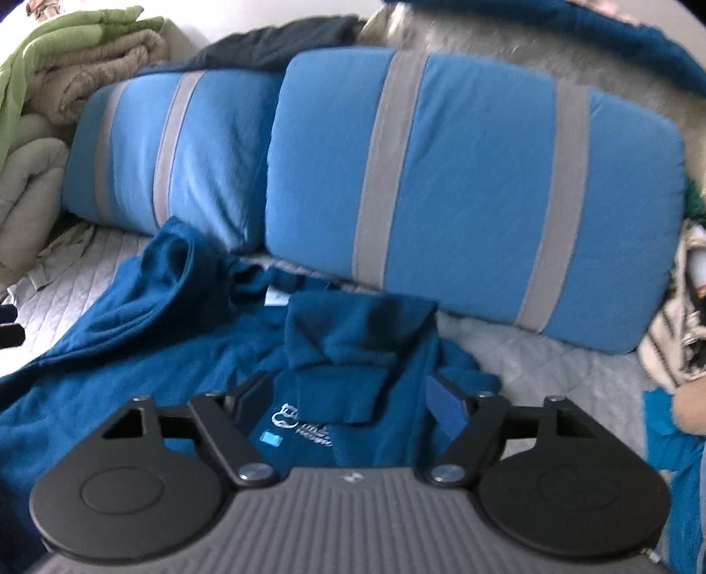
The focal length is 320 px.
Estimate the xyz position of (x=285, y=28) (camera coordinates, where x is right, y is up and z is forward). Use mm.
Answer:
(-118, 485, 436)

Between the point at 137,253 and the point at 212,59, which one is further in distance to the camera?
the point at 137,253

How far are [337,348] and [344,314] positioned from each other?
0.037 meters

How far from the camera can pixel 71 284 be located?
1.420 feet

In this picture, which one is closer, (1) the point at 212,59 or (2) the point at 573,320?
(2) the point at 573,320

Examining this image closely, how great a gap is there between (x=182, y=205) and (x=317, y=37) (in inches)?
13.32

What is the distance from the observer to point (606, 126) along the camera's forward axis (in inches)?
9.80

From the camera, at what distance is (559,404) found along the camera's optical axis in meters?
0.079

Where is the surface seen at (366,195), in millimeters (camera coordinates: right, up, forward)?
(19, 122, 377)

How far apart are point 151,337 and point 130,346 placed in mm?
30

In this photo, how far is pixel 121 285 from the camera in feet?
1.232

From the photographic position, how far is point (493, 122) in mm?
299

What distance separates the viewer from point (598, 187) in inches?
10.70

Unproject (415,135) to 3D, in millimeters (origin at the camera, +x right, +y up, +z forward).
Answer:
(74, 183, 333)

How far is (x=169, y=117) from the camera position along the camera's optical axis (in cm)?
42.7

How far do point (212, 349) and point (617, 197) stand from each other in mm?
489

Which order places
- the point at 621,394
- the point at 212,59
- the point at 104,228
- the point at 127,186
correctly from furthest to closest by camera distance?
the point at 104,228, the point at 127,186, the point at 212,59, the point at 621,394

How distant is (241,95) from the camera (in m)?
0.410

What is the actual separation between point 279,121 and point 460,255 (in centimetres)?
29.9

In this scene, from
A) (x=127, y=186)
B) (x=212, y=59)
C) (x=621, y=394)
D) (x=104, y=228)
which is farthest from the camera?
(x=104, y=228)

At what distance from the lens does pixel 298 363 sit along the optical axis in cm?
30.4

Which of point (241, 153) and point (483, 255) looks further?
point (241, 153)

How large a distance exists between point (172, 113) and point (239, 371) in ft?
1.431
